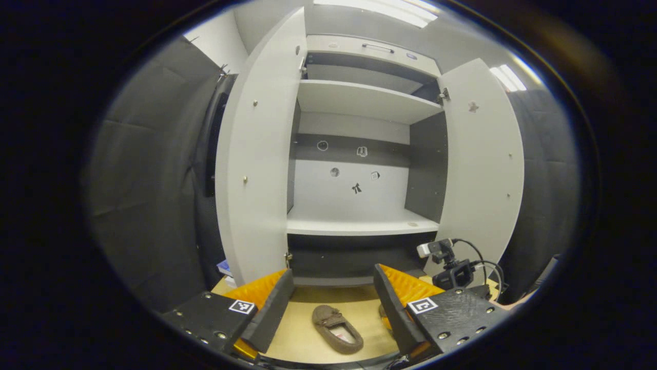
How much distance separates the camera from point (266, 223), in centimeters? around 23.6 centimeters
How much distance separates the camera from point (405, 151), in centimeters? around 61.9 centimeters
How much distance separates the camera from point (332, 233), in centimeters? around 39.9 centimeters
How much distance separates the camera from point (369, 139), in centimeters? around 60.6 centimeters
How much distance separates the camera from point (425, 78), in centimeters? around 40.1 centimeters
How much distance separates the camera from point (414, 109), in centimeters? around 44.8 centimeters
